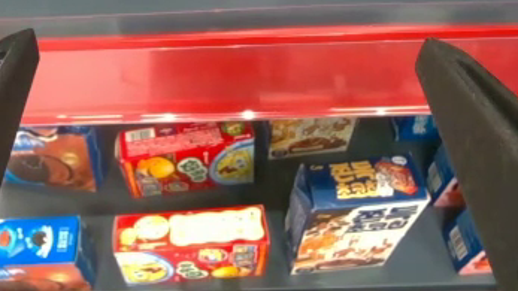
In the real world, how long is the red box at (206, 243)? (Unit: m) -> 0.144 m
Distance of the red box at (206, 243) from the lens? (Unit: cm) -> 44.9 cm
